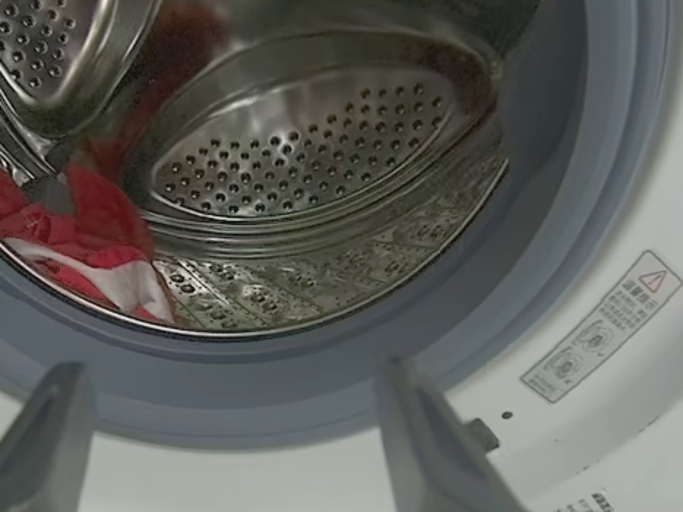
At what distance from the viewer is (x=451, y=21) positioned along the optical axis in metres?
0.648

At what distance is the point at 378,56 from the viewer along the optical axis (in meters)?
0.656

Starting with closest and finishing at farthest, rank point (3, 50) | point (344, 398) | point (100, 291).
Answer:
point (344, 398) → point (100, 291) → point (3, 50)

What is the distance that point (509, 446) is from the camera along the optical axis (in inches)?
14.59

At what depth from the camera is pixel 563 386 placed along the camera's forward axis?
0.356 metres

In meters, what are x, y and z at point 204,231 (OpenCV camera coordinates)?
(-0.138, -0.024, 0.712)

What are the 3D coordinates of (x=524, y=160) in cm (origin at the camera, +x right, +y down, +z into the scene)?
(8.0, -4.2, 34.1)

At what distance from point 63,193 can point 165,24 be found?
171 millimetres

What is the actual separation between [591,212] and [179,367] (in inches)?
8.59

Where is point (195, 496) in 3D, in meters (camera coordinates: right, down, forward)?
(-0.080, 0.132, 0.376)

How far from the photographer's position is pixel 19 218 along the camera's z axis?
47.3 centimetres

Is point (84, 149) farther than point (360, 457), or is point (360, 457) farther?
point (84, 149)

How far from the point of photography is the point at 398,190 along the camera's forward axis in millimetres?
721

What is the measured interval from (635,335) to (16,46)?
1.793 feet

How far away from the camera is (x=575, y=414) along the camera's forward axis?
36.2cm

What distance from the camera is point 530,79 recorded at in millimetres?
333

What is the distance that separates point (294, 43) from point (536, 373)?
401 millimetres

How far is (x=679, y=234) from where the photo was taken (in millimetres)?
317

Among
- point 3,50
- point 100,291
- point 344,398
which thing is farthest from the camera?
point 3,50

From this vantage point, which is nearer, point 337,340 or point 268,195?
point 337,340

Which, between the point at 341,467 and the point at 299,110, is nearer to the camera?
the point at 341,467

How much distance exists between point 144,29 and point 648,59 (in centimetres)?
45.7

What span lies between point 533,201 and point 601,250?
0.116 feet
